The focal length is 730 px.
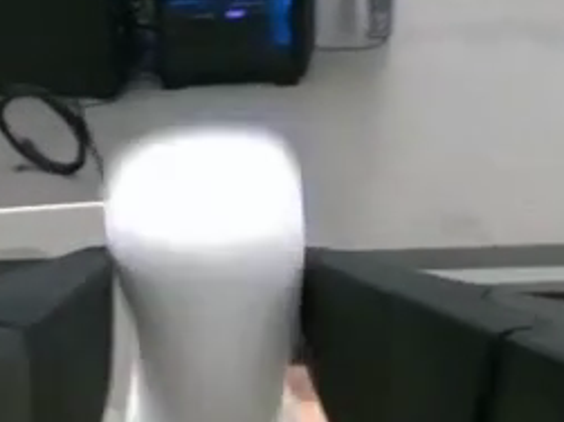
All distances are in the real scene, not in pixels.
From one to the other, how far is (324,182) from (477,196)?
34.6 cm

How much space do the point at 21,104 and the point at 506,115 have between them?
140.7cm

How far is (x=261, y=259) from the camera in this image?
96mm

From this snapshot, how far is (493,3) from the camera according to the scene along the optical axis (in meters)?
2.718

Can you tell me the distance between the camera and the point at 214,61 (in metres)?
2.203

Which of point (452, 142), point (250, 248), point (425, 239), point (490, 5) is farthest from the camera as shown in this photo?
point (490, 5)

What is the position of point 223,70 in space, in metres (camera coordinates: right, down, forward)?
(-0.183, -0.432, 2.224)

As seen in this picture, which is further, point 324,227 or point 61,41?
point 61,41

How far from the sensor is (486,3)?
2718 millimetres

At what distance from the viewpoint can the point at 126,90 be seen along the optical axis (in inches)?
87.15

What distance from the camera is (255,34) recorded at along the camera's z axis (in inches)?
85.21

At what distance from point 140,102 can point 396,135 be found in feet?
2.459

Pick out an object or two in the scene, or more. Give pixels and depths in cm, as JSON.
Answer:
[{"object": "white roll", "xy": [201, 254], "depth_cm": 9.4}]

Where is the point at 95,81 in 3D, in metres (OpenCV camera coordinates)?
(-0.564, -0.390, 2.127)

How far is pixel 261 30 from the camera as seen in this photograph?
7.080 ft

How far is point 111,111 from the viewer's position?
6.959 feet

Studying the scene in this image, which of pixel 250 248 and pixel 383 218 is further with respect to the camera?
pixel 383 218

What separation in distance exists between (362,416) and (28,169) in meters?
1.931
